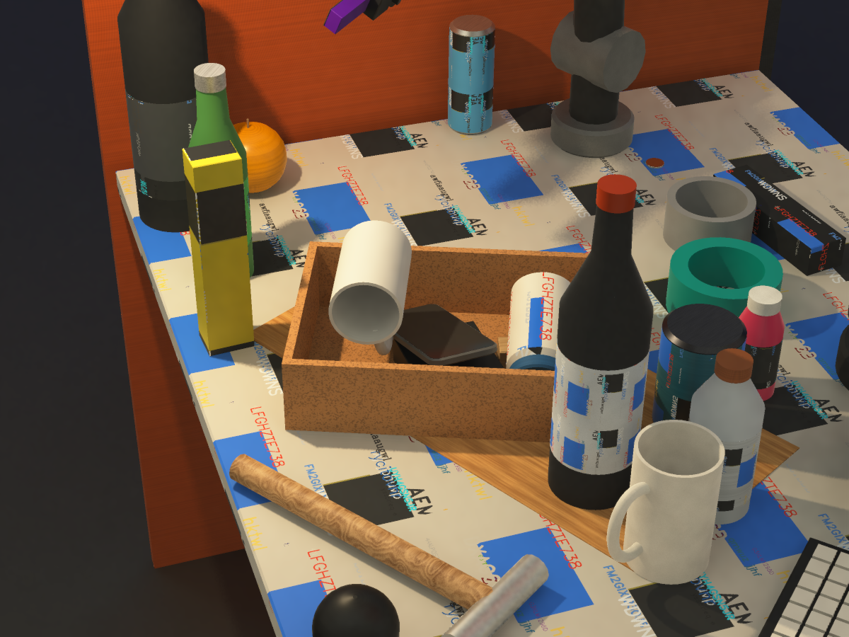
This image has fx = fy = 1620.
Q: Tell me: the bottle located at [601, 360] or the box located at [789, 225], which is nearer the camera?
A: The bottle.
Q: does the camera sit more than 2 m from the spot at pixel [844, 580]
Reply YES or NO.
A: NO.
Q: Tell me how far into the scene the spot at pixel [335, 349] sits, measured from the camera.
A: 1.57 m.
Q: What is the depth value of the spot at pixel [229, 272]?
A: 1.52 m.
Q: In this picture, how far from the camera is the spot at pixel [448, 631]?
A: 1.24 m.
